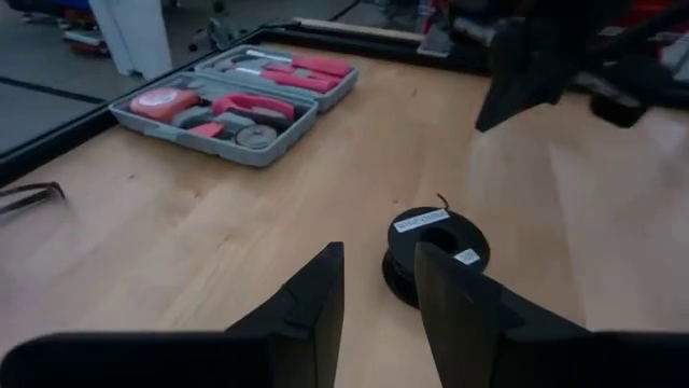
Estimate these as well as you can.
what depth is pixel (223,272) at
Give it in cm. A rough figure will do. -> Approx. 25 cm.
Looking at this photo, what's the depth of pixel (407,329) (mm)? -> Approx. 220 mm.
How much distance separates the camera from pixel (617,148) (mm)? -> Approx. 403 mm.
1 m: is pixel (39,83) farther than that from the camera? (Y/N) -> Y.
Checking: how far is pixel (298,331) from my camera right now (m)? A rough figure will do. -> Approx. 0.06 m.
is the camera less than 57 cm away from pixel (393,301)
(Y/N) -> Y.
